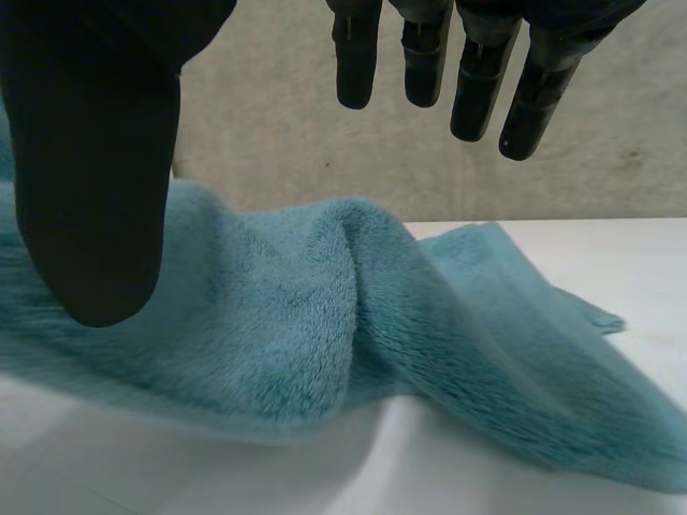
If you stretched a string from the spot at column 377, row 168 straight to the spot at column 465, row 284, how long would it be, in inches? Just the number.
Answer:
15.4
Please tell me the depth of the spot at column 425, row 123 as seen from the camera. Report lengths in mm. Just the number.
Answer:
606
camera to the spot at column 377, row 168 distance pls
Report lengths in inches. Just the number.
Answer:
26.1
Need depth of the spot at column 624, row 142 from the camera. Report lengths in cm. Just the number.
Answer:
50.0
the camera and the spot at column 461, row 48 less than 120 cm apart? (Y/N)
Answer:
Y
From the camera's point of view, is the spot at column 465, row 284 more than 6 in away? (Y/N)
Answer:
Y
